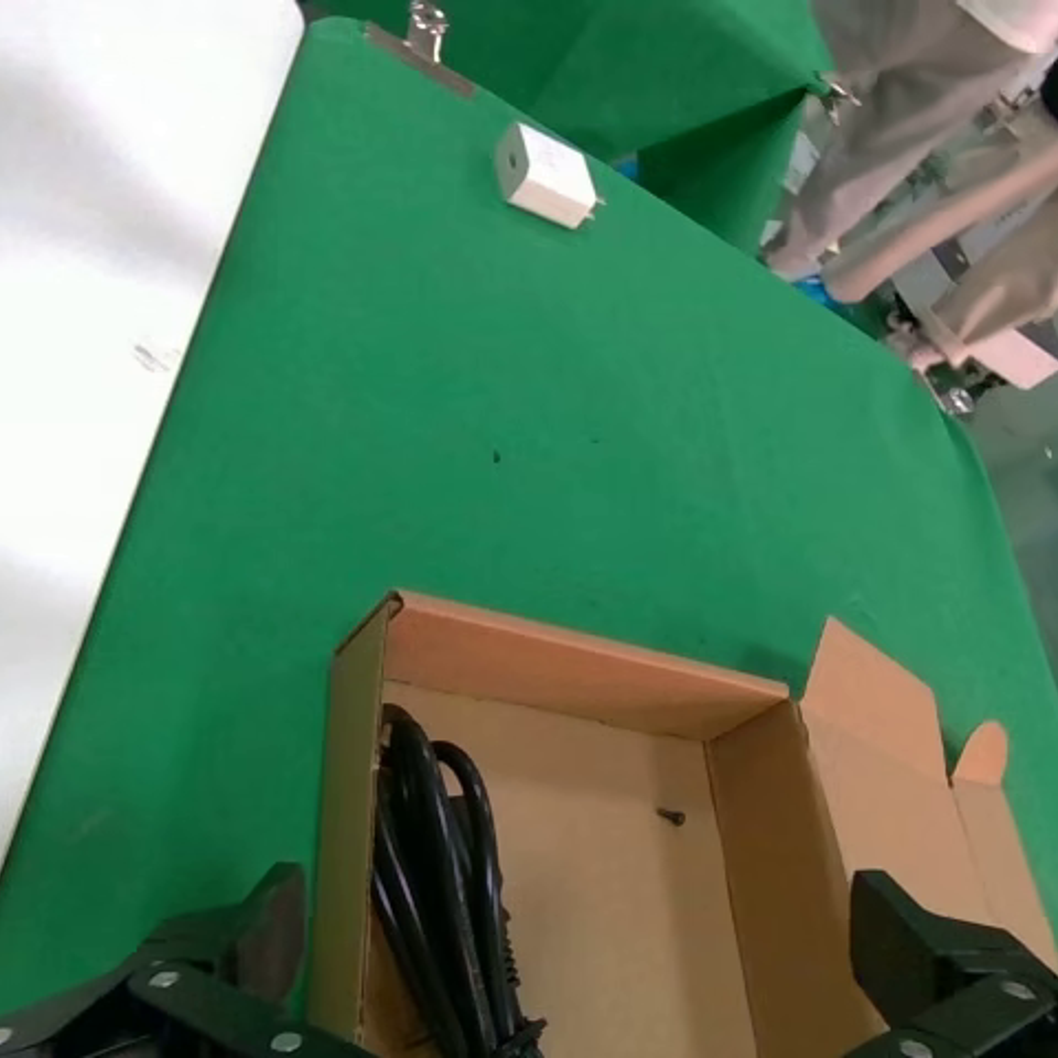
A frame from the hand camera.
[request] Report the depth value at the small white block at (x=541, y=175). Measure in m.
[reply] 0.507 m
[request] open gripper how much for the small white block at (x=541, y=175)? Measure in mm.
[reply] 67 mm
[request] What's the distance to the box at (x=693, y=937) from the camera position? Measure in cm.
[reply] 32.1 cm
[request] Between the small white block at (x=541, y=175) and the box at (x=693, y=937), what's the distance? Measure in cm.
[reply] 41.1 cm
